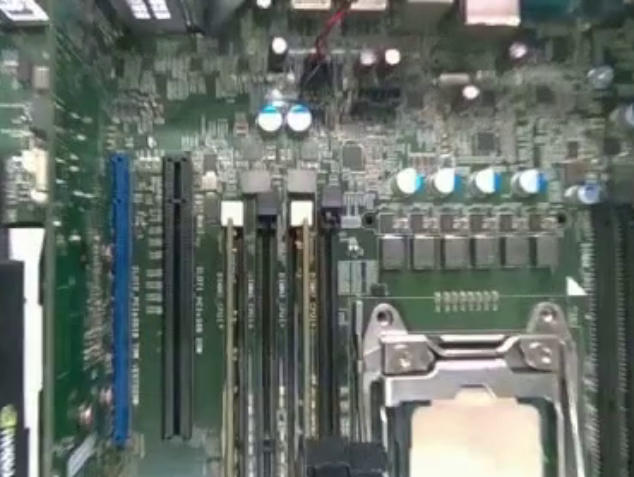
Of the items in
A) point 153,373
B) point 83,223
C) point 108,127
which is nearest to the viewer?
point 83,223

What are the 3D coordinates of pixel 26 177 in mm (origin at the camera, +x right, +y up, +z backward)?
(-95, 20, -218)

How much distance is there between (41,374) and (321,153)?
11.5cm

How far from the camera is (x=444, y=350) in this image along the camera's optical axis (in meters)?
0.22

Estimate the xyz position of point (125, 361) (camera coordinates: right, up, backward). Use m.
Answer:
(-0.062, -0.040, -0.221)

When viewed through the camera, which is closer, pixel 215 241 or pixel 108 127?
pixel 108 127

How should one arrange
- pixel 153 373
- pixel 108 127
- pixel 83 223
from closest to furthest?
pixel 83 223, pixel 108 127, pixel 153 373

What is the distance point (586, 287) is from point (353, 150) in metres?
0.09

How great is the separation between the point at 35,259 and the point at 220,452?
10.1cm

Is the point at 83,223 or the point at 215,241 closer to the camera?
the point at 83,223

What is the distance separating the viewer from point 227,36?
0.739 feet

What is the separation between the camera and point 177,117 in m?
0.22

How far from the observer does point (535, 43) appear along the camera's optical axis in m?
0.23

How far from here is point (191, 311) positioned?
8.70 inches

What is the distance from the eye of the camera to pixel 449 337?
0.738 feet

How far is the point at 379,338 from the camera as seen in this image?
8.88 inches

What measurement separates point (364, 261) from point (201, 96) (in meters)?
0.08

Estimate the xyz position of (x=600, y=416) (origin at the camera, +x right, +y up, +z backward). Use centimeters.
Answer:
(9.6, -6.0, -23.3)

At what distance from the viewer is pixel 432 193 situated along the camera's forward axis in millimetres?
228

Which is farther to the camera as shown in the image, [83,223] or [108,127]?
[108,127]

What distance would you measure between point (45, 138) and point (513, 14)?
139mm

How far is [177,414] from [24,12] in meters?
0.14

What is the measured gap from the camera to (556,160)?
234 millimetres
